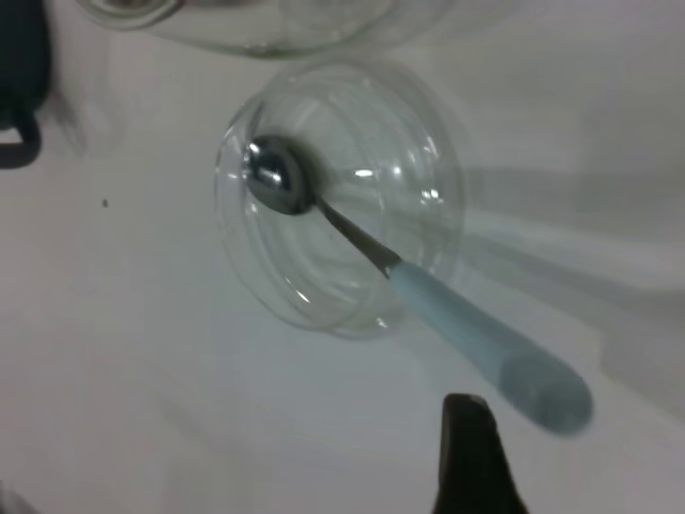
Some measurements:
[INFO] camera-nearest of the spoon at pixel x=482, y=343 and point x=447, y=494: Point x=447, y=494
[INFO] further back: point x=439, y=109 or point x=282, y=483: Point x=282, y=483
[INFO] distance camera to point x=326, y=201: 8.6 inches
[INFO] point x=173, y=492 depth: 13.3 inches
